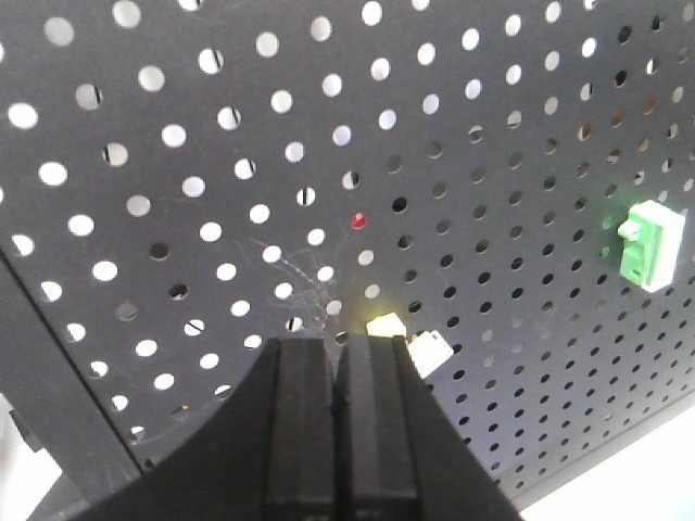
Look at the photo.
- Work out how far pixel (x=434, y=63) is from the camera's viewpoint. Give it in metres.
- ~0.171 m
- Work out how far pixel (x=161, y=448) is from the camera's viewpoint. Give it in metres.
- ~0.200 m
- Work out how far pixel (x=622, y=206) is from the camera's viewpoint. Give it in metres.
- ~0.236 m
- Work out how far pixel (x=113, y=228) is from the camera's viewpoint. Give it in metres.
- ~0.158 m
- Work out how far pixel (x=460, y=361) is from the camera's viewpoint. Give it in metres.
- ~0.240 m
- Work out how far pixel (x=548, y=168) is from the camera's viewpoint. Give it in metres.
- ~0.210 m
